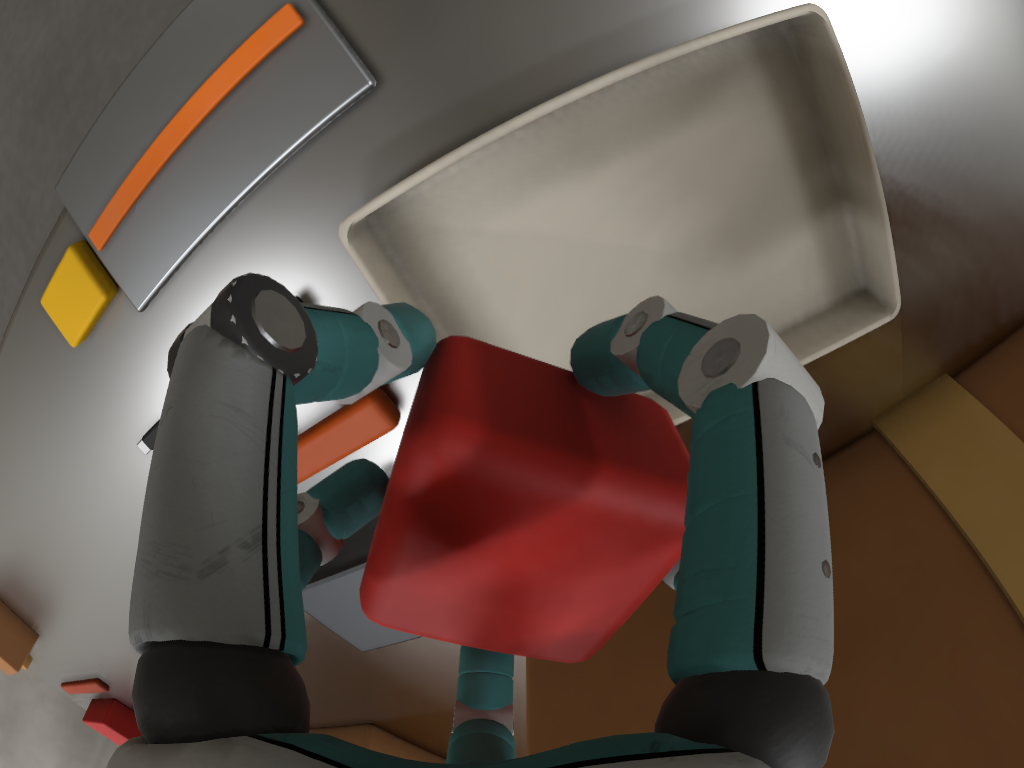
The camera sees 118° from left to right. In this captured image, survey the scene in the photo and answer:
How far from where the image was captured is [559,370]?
12.6cm

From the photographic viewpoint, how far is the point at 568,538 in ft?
0.321

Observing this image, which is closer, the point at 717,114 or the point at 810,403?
the point at 810,403

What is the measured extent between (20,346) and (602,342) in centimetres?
49.0

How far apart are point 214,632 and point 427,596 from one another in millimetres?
77

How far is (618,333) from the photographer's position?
10.6 centimetres

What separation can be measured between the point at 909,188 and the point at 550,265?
0.785 ft

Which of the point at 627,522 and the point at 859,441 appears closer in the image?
the point at 627,522

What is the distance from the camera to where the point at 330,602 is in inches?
13.34

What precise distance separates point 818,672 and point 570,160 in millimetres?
239

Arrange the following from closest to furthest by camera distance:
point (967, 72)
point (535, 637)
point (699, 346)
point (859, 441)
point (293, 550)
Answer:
point (293, 550) < point (699, 346) < point (535, 637) < point (967, 72) < point (859, 441)

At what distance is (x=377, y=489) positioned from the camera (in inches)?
5.48

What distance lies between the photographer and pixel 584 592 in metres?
0.107

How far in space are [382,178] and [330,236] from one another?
0.044m

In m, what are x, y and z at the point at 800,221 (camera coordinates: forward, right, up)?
(0.239, 0.164, 0.092)

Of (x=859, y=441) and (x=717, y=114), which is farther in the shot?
(x=859, y=441)

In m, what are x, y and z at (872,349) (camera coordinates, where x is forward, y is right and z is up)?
(0.282, 0.250, 0.024)

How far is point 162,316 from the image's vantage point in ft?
0.907

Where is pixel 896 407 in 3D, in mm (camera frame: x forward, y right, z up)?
(303, 296, -18)

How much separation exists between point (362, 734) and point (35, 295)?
0.660m

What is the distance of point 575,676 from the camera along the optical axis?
0.306m

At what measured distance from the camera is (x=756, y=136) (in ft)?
0.715

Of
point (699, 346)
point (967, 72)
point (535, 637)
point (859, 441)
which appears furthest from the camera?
point (859, 441)
